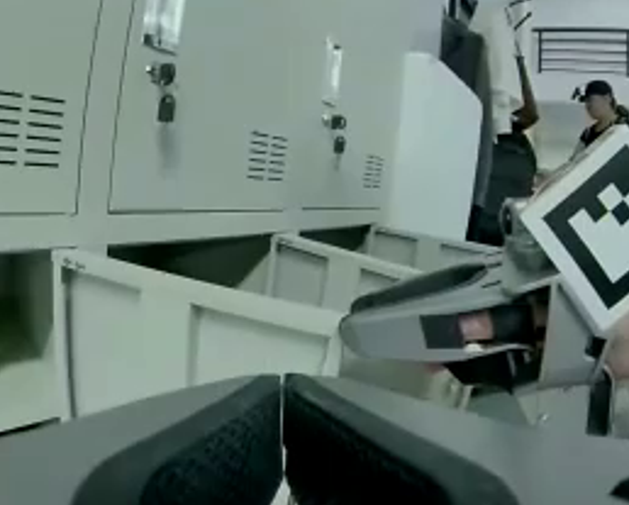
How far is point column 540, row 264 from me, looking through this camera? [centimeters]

Point column 540, row 264 sits about 18.2cm away.

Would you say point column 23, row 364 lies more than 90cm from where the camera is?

No.

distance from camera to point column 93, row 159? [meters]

Close to 0.298m.

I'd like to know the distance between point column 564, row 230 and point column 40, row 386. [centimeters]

I'd say 55.9cm.

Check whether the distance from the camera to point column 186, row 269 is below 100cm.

Yes.

